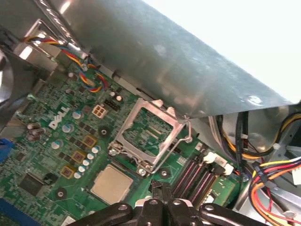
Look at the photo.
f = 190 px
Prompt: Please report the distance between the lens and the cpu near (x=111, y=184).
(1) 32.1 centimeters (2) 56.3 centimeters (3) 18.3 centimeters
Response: 3

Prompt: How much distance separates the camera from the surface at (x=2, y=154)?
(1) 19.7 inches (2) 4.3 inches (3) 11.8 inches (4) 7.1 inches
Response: 4

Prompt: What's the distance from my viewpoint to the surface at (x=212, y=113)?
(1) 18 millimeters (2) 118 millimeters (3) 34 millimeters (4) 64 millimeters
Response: 2

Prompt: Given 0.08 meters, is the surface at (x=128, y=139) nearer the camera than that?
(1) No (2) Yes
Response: 1

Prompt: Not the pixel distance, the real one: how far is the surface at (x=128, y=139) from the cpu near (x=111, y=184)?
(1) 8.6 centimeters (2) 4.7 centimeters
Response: 2

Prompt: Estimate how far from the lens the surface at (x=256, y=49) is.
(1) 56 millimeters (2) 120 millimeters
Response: 1

